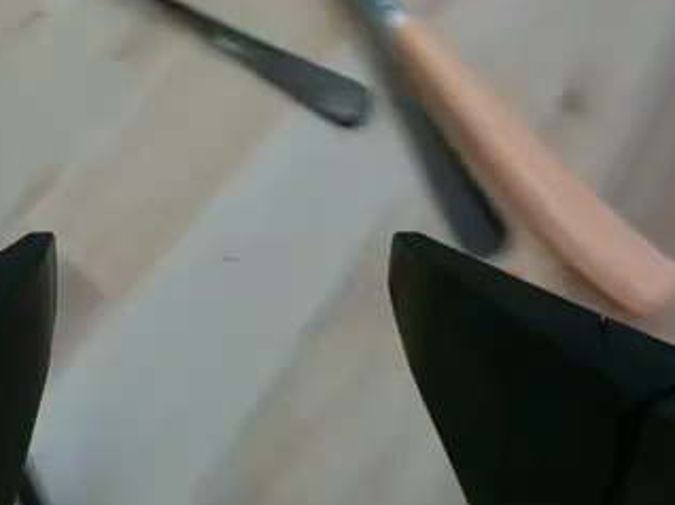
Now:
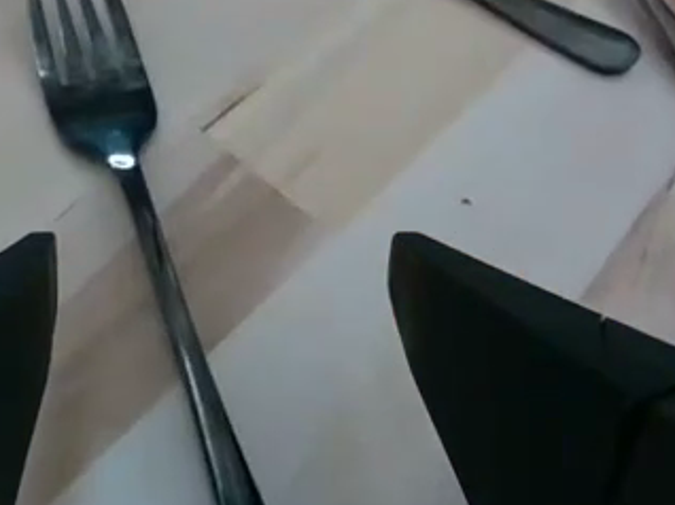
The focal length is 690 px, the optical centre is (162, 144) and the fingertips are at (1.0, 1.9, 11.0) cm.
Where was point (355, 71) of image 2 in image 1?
[143, 146]
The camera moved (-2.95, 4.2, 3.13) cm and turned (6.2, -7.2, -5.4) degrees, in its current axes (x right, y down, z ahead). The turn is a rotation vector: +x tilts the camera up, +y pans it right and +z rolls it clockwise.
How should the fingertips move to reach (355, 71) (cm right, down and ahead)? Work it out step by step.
Same point in image 1: (143, 146)
Lens distortion: small
Without the rotation = (143, 146) rotated by (-6.2, 7.2, 5.4) degrees = (226, 223)
Shift in y = 223 - 71 = 152 px
Pixels from centre = 223 - 144 = 79 px
Depth = (focal length * move down - pixels from centre * move ahead) / shift = (690 * 4.2 - 79 * 3.13) / 152 = (2898 - 247.27) / 152 = 2650.73 / 152 = 17.4 cm
Right of the camera = (x - centre x) * depth / focal length = (355 - 162) * 17.4 / 690 = 4.9 cm
Down from the camera = (y - centre y) * depth / focal length = (71 - 144) * 17.4 / 690 = -1.8 cm
From the fingertips = (right, down, depth) - fingertips = (4.9, -1.8, 17.4) - (1.0, 1.9, 11.0) = (3.9, -3.7, 6.4) cm
Between the fingers? no
